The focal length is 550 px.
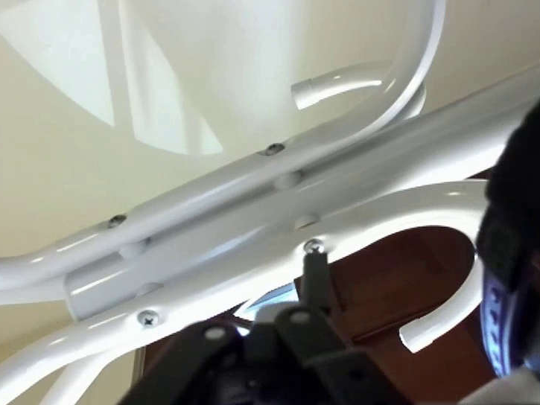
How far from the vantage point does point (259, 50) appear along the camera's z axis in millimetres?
1568

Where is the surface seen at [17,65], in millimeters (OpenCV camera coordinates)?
(-638, -347, 1465)

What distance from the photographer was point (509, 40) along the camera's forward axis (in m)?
1.68

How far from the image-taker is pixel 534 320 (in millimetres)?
139

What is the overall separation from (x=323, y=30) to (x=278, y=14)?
0.453 feet

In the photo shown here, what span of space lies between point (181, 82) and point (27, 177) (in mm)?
516

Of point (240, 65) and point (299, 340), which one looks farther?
point (240, 65)

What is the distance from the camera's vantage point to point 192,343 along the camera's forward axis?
0.372ft

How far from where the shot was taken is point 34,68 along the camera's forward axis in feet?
4.87

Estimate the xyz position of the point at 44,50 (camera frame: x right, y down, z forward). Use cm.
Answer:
(-57.9, -39.3, 148.2)

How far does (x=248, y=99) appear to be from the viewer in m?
1.63

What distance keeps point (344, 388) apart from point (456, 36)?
1.75 m

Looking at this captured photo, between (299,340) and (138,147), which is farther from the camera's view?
(138,147)

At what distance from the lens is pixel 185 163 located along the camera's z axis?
1.70 m

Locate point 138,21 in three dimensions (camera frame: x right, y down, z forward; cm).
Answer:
(-34.0, -47.4, 148.7)

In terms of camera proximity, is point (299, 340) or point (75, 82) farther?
point (75, 82)

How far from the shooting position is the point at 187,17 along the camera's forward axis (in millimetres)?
1499

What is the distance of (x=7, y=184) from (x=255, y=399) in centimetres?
168.6

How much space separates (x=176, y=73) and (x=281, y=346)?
1527 millimetres

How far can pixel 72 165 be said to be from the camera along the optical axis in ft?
5.33

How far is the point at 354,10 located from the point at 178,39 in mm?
495
